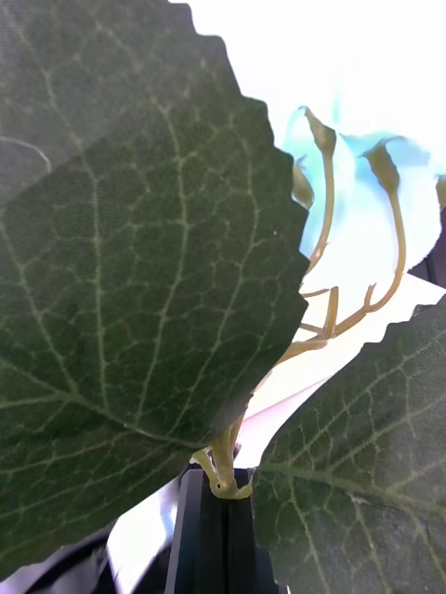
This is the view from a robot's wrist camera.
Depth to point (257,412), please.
21 inches.
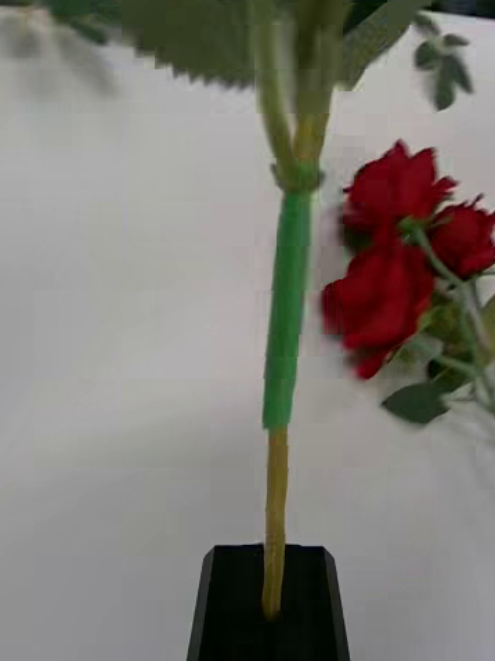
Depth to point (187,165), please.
16 inches.
